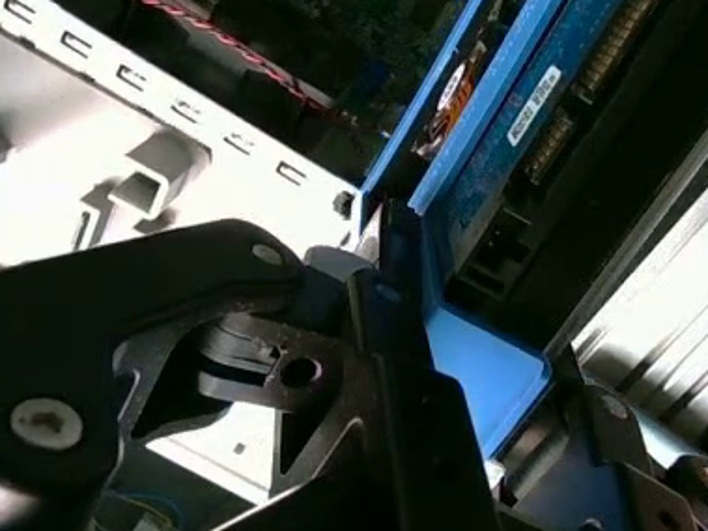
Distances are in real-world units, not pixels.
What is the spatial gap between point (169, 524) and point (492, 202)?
6.070 ft

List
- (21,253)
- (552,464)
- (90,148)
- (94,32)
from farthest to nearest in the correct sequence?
(21,253), (90,148), (94,32), (552,464)

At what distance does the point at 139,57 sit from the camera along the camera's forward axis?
275 mm

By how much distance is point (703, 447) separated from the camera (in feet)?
1.629

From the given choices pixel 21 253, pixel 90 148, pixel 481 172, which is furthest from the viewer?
pixel 21 253

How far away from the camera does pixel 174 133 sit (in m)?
0.469

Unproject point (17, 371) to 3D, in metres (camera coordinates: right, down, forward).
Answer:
(-0.033, 0.010, 0.074)

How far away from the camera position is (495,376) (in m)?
0.134

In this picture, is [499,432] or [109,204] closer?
[499,432]

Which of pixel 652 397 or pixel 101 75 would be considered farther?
pixel 652 397

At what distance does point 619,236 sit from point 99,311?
9.1 centimetres

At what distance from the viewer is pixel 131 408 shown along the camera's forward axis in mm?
94

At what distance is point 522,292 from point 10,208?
45.4 centimetres

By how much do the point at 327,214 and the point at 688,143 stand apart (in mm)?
175

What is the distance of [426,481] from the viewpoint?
0.255ft

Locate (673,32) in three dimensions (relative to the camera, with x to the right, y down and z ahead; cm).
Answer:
(5.3, -3.8, 12.2)

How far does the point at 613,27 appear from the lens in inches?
4.97

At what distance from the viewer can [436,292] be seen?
13.7cm

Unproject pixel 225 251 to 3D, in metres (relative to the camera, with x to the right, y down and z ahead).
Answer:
(-0.018, -0.002, 0.107)

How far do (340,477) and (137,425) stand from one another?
0.031 m

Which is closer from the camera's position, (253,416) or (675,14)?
(675,14)

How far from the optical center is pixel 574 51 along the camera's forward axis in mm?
131

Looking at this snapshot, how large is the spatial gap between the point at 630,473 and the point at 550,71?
73 millimetres
